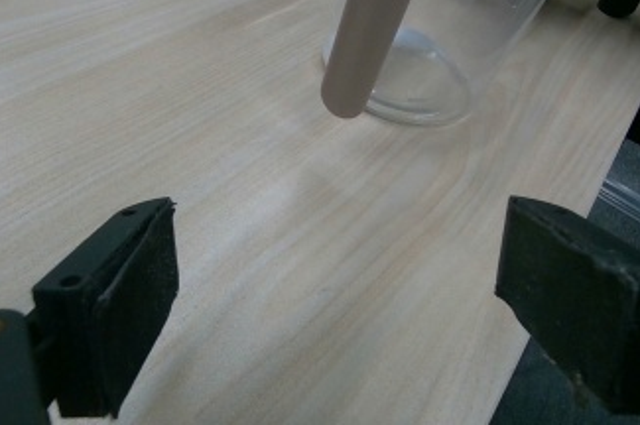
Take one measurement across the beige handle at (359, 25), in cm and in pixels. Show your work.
Real span ≈ 1.7 cm
Edges: (340, 17), (393, 39)
Span in the image = √((393 - 340)² + (39 - 17)²) = 57 px
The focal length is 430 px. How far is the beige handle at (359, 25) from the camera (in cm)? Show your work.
Distance from the camera = focal length · real span / span in the image = 430 · 1.7 / 57 = 12.8 cm
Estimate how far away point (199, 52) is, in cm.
19.5
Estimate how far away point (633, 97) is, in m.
0.241
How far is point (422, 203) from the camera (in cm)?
16.3
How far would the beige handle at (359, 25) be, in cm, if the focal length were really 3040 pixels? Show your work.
Distance from the camera = focal length · real span / span in the image = 3040 · 1.7 / 57 = 90.7 cm
